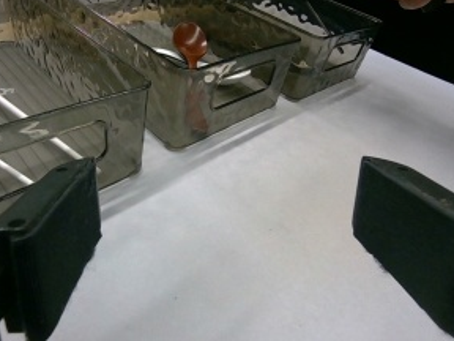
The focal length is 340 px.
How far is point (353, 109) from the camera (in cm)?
39.9
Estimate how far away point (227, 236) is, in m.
0.23
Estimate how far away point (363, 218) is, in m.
0.10
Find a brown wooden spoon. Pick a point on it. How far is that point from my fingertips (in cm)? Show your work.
Where the fingertips would meet: pixel (229, 175), depth ≈ 11.4 cm
Brown wooden spoon: pixel (189, 40), depth ≈ 38.5 cm
Ahead = object depth - fingertip depth = 38.5 - 11.4 = 27.1 cm
Right of the fingertips ≈ -2.1 cm
Down from the fingertips ≈ -13.3 cm
Distance = sqrt(ahead^2 + right^2 + down^2) = sqrt(27.1^2 + (-2.1)^2 + (-13.3)^2) = 30.3 cm
